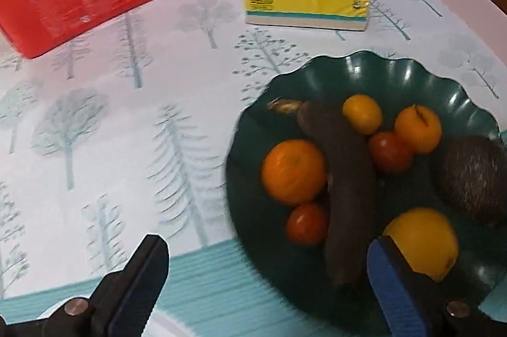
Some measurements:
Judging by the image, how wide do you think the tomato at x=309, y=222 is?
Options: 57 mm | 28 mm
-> 28 mm
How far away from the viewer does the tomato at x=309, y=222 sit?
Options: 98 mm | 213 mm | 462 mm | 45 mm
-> 213 mm
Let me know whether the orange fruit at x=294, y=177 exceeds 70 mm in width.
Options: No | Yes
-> No
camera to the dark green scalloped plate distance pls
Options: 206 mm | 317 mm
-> 206 mm
